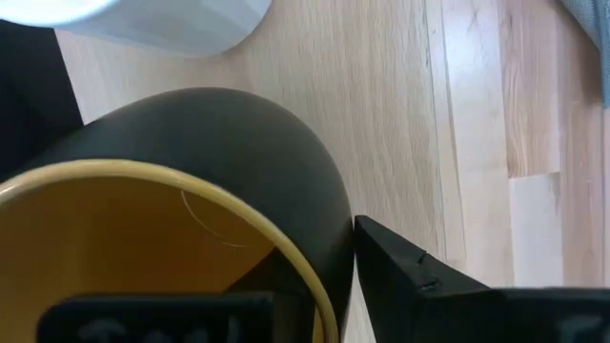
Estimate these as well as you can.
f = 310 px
1. Relative to the gripper, where exactly is the white mug located at (195, 28): left/right, above/below, ahead/behind, in centimetres? Answer in JSON. Positive means right and down and forward.
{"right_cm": -4.9, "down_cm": -6.6, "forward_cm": 2.4}
2. Relative to the gripper, where exactly is the grey cloth located at (594, 19): left/right, above/below, ahead/behind, in centimetres? Answer in JSON. Count right and down and forward as positive.
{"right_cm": 21.5, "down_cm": -8.4, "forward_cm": 17.2}
